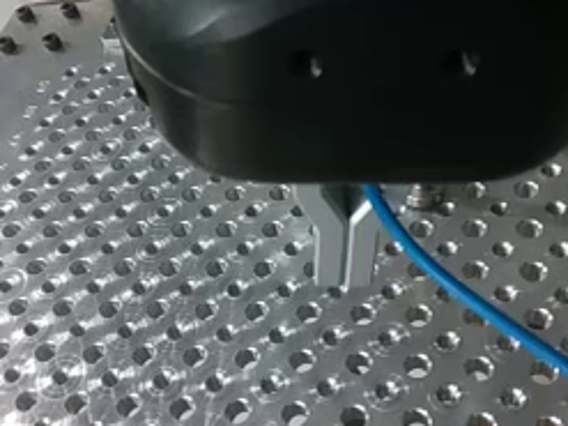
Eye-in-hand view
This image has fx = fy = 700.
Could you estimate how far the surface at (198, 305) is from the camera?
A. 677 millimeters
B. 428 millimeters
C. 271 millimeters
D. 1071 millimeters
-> C. 271 millimeters
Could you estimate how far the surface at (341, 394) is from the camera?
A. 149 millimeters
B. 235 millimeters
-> B. 235 millimeters
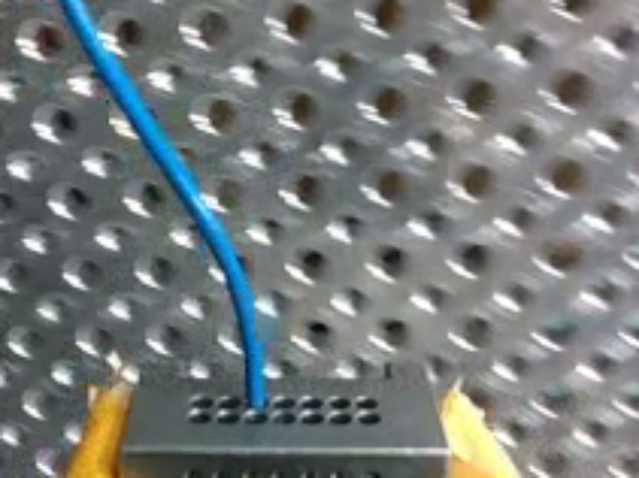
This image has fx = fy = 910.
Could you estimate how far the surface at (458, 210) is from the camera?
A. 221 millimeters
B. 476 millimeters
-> A. 221 millimeters
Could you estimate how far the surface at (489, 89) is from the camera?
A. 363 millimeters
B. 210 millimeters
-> B. 210 millimeters
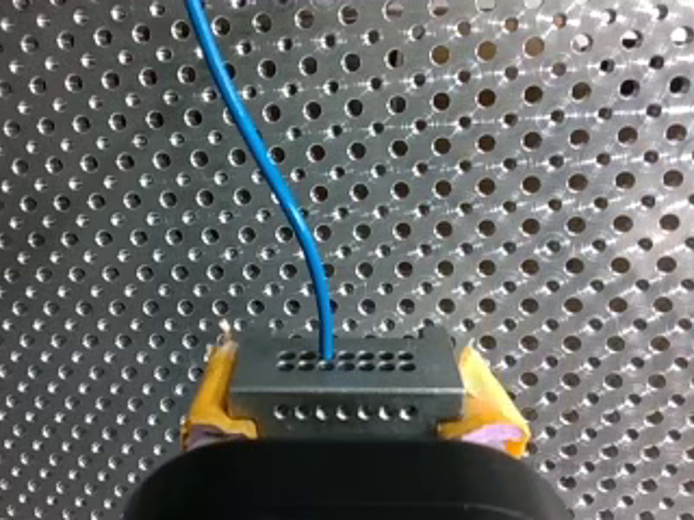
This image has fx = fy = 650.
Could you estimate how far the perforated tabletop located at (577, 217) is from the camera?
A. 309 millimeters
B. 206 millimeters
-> A. 309 millimeters
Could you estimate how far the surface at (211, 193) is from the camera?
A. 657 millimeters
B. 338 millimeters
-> B. 338 millimeters
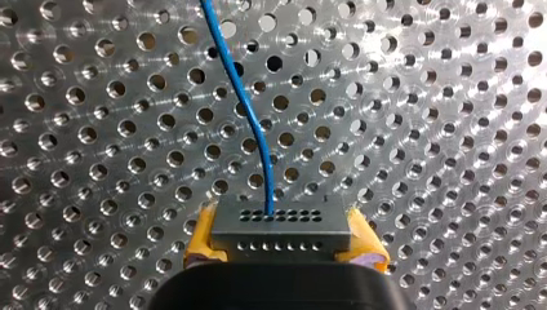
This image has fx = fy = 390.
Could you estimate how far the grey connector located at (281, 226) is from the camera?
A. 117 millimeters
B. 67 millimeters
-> A. 117 millimeters
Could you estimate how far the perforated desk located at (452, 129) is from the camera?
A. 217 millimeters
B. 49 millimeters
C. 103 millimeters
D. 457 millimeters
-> A. 217 millimeters
